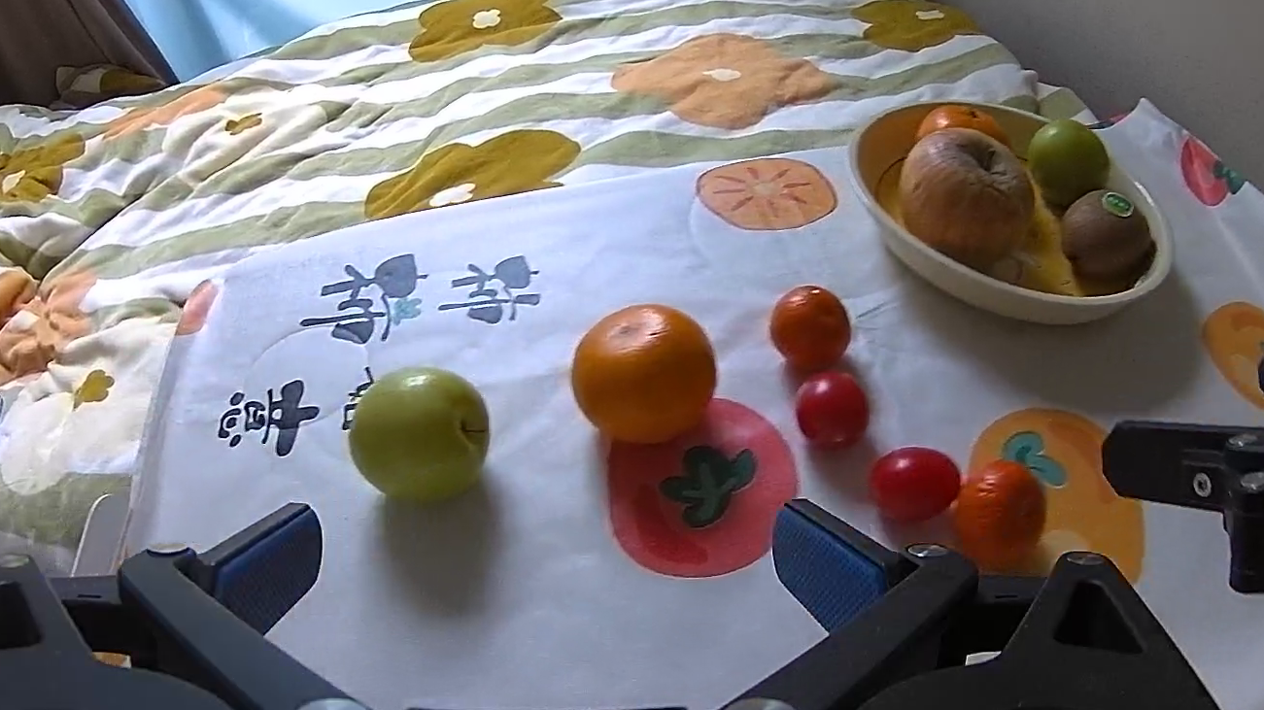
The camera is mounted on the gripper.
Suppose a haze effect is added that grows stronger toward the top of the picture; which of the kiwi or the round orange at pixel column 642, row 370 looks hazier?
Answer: the kiwi
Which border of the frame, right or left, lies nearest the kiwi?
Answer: right
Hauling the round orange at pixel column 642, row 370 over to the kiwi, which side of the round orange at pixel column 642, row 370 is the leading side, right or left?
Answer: right
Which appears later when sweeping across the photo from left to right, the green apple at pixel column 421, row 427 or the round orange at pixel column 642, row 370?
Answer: the round orange
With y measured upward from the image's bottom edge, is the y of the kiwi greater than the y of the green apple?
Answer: yes
